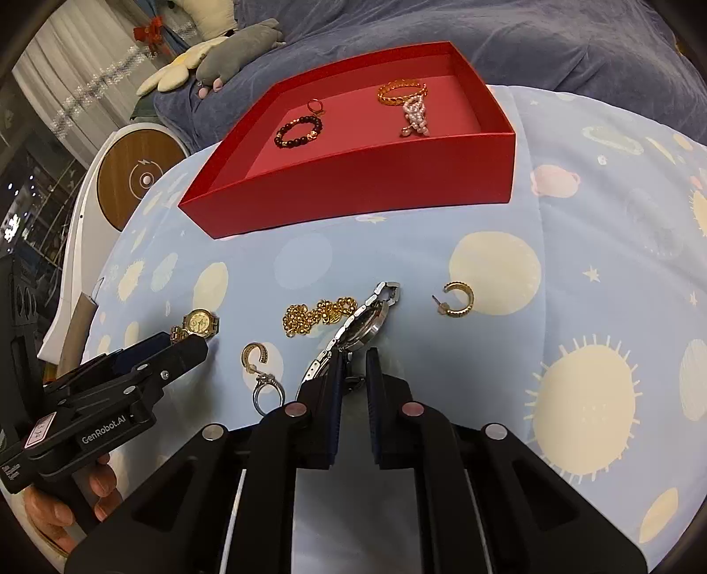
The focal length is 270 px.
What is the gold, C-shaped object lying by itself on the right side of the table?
An earring.
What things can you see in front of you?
Box, bracelets, watches, earrings, ring, gold chain, gripper, tablecloth, plush toys, sofa.
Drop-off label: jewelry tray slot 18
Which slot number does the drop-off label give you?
The label gives slot 18.
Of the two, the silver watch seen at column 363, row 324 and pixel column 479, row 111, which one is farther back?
Pixel column 479, row 111
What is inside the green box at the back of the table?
The box is red; it holds jewelry.
